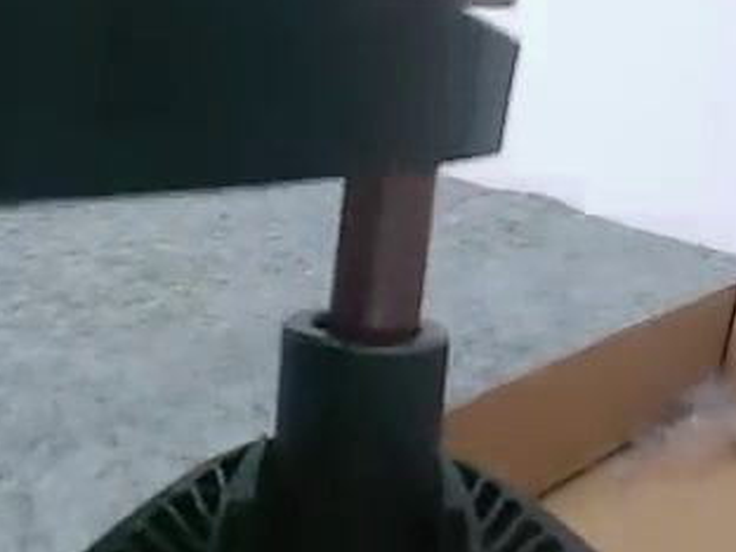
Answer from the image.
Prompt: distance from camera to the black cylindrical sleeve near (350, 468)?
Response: About 11.3 cm from the camera.

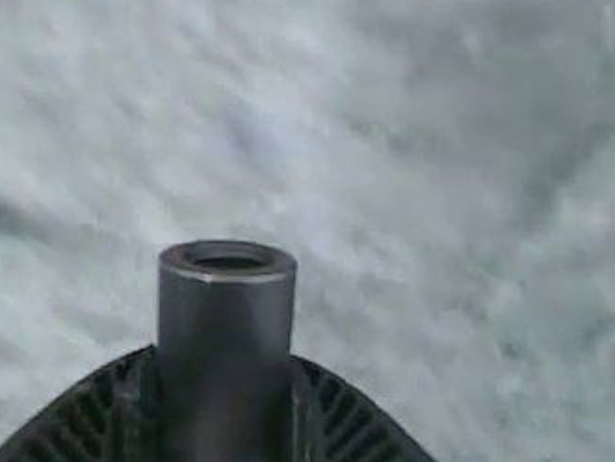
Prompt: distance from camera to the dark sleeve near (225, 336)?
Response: About 11.1 cm from the camera.

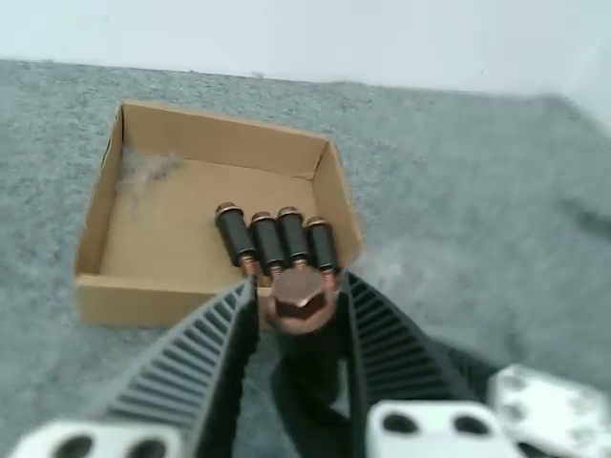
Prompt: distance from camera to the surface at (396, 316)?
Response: About 10.8 cm from the camera.

